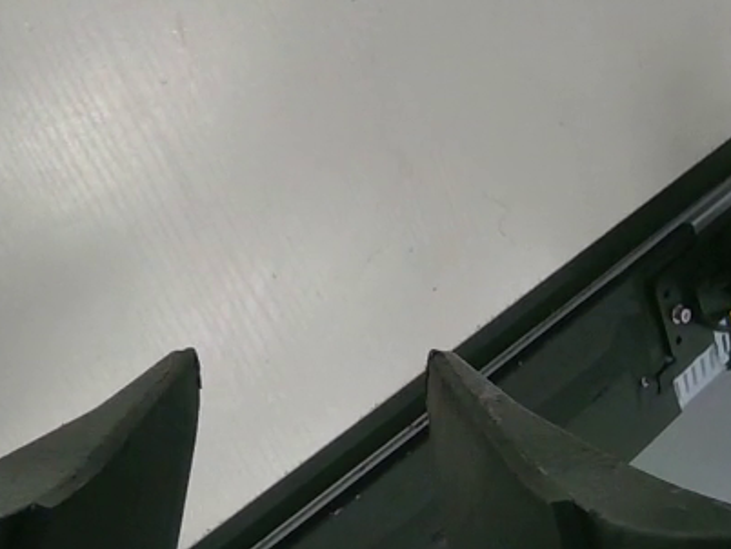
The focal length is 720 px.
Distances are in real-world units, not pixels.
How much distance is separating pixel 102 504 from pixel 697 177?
20.99 inches

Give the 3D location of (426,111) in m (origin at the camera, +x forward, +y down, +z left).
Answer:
(0.395, -0.089, -0.033)

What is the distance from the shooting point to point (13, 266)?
294 mm

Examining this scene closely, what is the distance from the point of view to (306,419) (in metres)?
0.38

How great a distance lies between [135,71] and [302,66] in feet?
0.27

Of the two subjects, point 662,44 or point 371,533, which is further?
point 662,44

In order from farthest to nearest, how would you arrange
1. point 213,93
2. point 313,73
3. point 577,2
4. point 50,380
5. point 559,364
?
point 559,364
point 577,2
point 313,73
point 213,93
point 50,380

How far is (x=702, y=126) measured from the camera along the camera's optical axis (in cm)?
52.4

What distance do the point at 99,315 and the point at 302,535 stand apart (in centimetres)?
16.9

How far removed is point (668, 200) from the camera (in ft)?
1.70

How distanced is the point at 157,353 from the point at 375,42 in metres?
0.19

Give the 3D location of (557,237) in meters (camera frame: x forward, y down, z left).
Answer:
(0.463, -0.024, -0.121)

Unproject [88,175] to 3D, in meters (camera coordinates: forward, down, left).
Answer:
(0.305, -0.043, 0.121)

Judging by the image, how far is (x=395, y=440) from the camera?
41.8cm

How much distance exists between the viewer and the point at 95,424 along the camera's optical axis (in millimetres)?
98

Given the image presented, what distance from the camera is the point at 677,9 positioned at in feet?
1.61

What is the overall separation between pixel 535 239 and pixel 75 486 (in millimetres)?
403

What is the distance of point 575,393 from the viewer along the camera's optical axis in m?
0.49

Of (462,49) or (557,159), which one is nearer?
(462,49)

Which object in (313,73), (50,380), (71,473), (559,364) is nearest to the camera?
(71,473)

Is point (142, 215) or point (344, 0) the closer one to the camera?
point (142, 215)

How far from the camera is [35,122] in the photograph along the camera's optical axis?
11.45 inches
